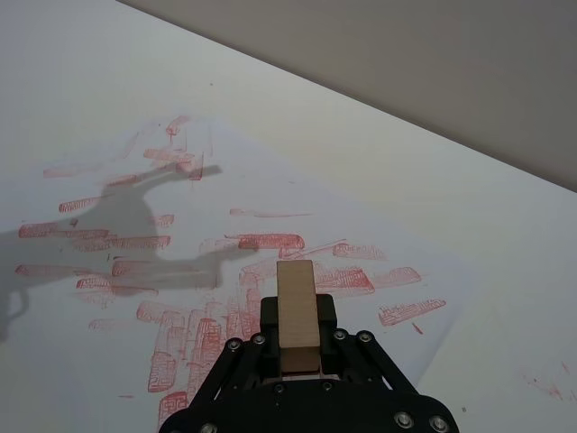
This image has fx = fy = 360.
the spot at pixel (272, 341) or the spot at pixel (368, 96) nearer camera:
spot at pixel (272, 341)
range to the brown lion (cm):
no brown lion visible
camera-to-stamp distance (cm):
15.5
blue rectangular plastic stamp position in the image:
not in the image
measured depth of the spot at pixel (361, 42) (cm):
35.7
